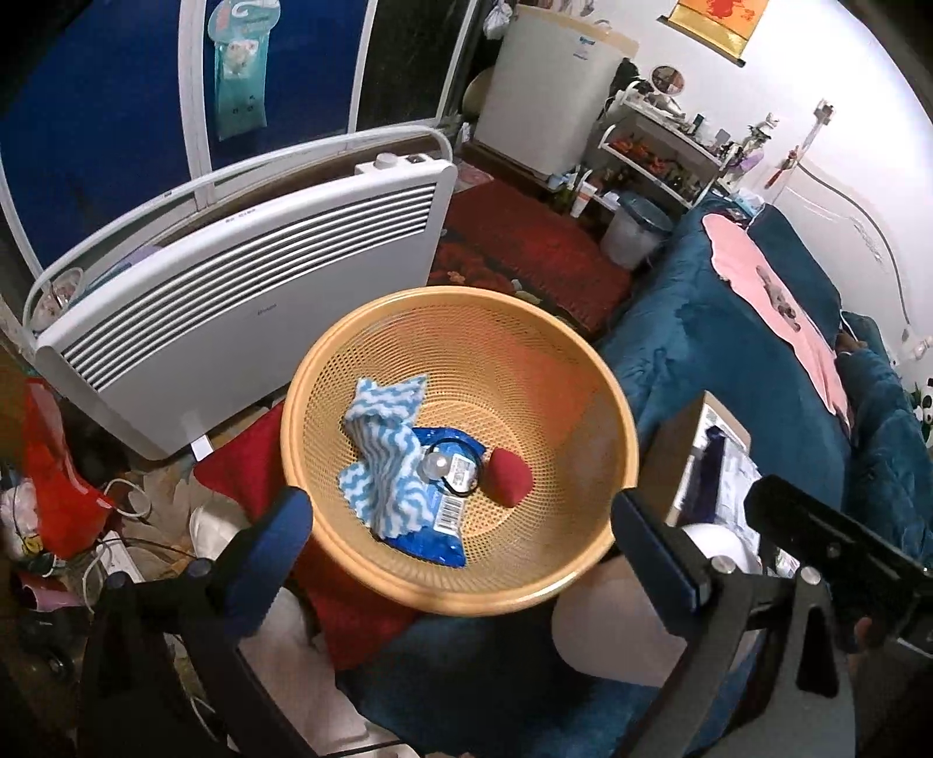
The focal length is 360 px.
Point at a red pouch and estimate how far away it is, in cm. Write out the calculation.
Pixel: (510, 476)
Edges: (492, 499), (521, 457)
Span in pixels = √((521 - 492)² + (499 - 457)²) = 51 px
True span ≈ 4.7 cm
Depth = focal length × true span / span in pixels = 360 × 4.7 / 51 = 33.2 cm
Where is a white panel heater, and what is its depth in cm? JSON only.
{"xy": [245, 291], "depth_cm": 43.4}
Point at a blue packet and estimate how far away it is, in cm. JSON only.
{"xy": [442, 525], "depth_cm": 26.5}
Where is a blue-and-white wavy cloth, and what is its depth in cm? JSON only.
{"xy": [384, 449], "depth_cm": 27.6}
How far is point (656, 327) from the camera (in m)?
0.507
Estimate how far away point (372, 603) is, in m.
0.256
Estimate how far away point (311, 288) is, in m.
0.537
